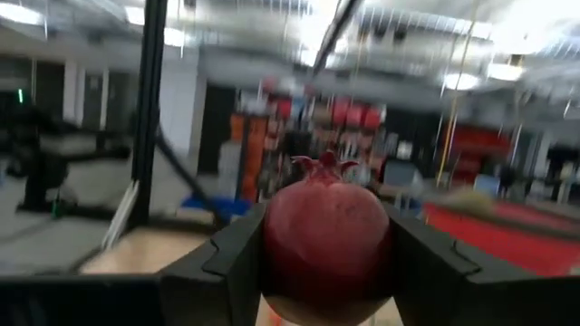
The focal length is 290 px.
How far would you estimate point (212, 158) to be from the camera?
16.253 feet

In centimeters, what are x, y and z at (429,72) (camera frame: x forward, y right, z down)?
(475.6, 225.6, -150.1)

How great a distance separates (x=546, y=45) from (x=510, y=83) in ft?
2.424

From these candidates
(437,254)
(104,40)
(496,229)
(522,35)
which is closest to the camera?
(437,254)

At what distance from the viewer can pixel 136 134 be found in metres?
0.663

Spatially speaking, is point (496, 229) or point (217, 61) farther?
point (217, 61)

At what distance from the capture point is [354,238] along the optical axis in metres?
0.083

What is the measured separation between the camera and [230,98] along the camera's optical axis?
4895 mm

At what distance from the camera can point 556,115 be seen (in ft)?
14.932

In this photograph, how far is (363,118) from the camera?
2.351m

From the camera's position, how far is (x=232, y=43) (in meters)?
4.808

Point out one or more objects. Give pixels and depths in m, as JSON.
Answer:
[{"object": "dark red round fruit", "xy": [327, 240], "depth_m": 0.083}]

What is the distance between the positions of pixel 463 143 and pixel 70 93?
20.214 feet

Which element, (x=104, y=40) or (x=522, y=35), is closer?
(x=522, y=35)

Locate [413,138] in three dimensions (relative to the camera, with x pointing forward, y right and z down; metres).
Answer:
(4.805, 2.018, -0.434)

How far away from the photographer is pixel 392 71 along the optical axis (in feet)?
15.715

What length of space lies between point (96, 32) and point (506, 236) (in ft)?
17.528

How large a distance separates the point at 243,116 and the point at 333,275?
282.2 cm
